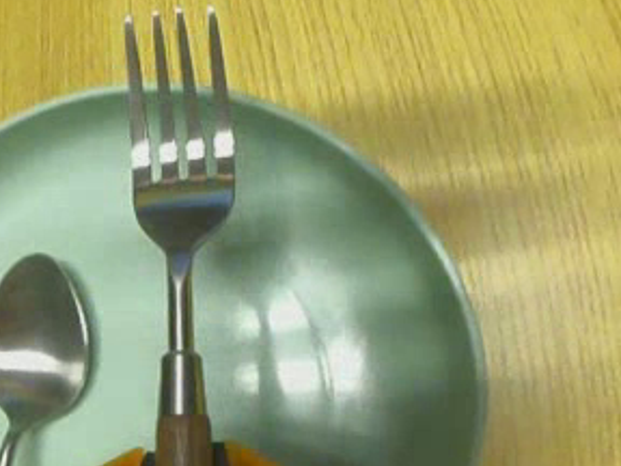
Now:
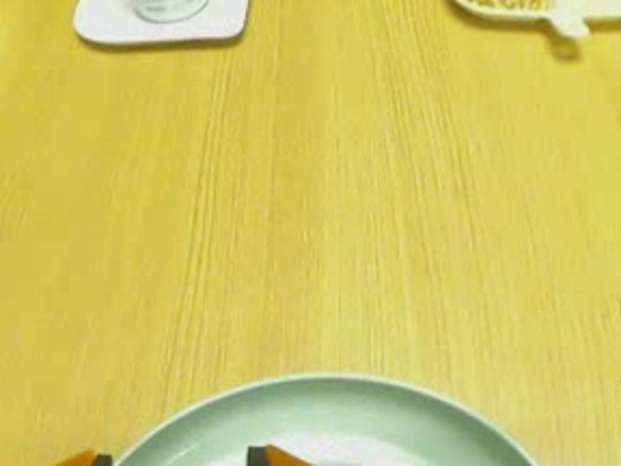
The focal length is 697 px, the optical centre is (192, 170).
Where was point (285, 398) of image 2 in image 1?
[56, 127]
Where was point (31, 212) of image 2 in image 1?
out of view
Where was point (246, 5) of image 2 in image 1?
out of view
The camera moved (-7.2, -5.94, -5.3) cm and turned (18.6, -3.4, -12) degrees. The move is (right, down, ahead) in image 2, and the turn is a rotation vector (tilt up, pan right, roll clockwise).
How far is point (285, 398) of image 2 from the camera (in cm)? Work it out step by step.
Same point in image 1: (56, 127)
Lens distortion: too large to triangulate
Estimated depth: about 27.0 cm
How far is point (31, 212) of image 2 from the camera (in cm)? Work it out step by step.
Same point in image 1: out of view, so can't triangulate
Estimated depth: about 39.3 cm
